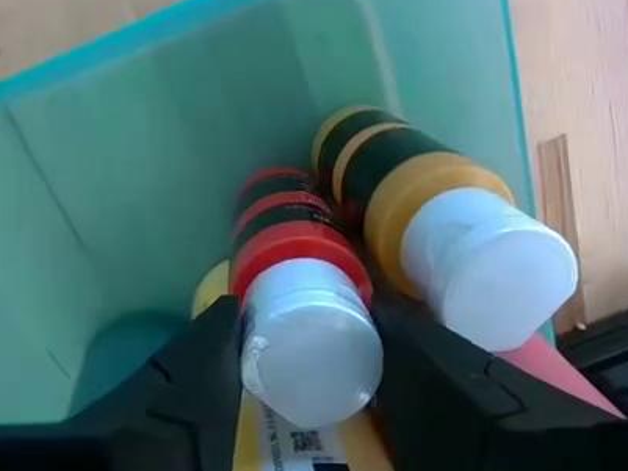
- depth of the surface at 605,279
(A) 374 mm
(B) 234 mm
- B
- depth from camera for the surface at 415,402
(A) 82 mm
(B) 301 mm
(C) 43 mm
(D) 157 mm
- A
- the surface at 464,86 or the surface at 519,352 nearer to camera
(A) the surface at 464,86
(B) the surface at 519,352
- B
- What's the depth of the surface at 154,74 in this frame?
(A) 405 mm
(B) 643 mm
(C) 255 mm
(D) 160 mm
- D
